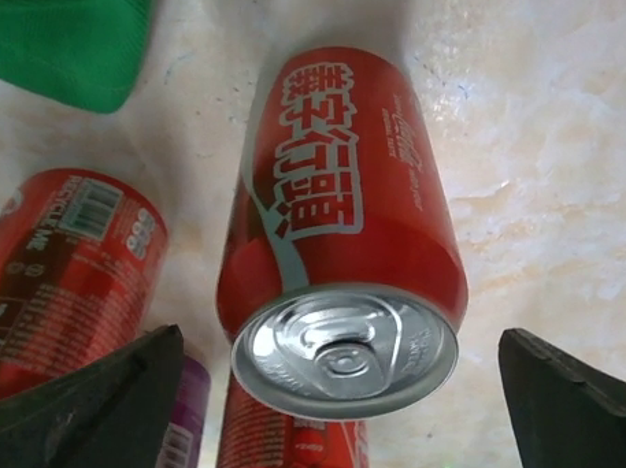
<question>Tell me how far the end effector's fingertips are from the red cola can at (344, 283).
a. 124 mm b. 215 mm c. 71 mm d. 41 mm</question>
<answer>d. 41 mm</answer>
